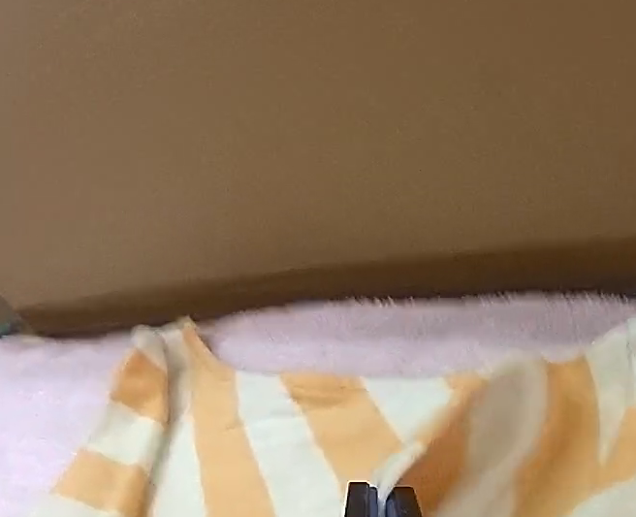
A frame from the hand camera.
Out of the point at <274, 317> and the big cardboard boxes at pixel <420, 14>, closest to the camera is the big cardboard boxes at pixel <420, 14>.
A string stretched from the orange-and-cream striped garment at pixel <313, 440> to the big cardboard boxes at pixel <420, 14> would measure 13.5 cm.
By my estimate, the orange-and-cream striped garment at pixel <313, 440> is 20.0 cm from the camera.
